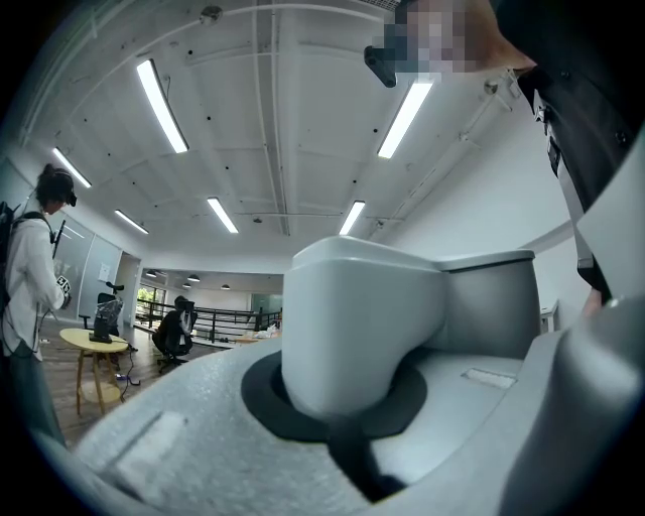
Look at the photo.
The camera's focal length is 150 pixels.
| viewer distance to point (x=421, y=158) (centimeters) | 200 |
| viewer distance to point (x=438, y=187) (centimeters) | 226 |
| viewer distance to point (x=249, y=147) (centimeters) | 201 |
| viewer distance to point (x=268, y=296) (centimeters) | 540 |
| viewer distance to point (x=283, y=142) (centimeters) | 190 |
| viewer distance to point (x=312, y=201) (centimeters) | 324 |
